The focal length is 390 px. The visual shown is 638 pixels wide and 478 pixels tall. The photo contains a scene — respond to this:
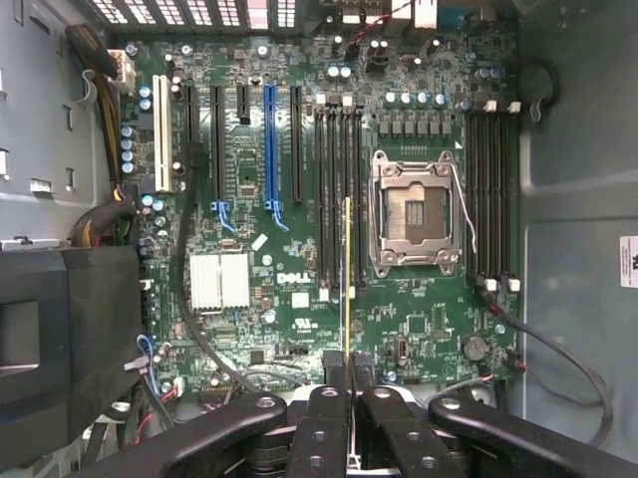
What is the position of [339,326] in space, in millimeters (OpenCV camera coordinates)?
(18, 67, 322)

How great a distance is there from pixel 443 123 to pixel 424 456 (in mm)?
289

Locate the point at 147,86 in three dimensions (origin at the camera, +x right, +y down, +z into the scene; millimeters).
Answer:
(-132, -122, 301)

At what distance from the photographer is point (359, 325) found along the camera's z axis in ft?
1.06

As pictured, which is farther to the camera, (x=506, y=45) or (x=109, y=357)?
(x=506, y=45)

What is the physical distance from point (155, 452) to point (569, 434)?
30.9 centimetres

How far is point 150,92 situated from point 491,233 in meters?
0.29

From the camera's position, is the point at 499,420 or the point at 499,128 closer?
the point at 499,420

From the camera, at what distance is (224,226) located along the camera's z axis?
0.967 ft

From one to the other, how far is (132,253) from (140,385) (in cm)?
9.7

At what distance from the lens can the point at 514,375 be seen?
13.25 inches

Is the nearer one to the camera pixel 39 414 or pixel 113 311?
pixel 39 414

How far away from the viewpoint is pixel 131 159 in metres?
0.30

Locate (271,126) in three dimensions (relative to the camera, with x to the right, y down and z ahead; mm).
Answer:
(-36, -91, 306)

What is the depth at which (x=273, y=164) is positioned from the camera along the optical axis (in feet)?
1.01

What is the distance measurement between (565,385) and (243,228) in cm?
26.7

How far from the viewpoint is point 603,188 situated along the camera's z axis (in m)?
0.25

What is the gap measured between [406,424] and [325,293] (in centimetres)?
22.5

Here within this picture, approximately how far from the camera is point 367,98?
0.32 meters

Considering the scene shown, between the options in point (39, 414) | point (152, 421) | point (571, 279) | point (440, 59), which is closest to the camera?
point (39, 414)

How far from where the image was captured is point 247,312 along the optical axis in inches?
12.39

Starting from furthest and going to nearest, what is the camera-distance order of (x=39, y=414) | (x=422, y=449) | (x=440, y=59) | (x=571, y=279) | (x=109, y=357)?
(x=440, y=59) > (x=571, y=279) > (x=109, y=357) > (x=39, y=414) > (x=422, y=449)

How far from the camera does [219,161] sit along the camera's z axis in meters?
0.30
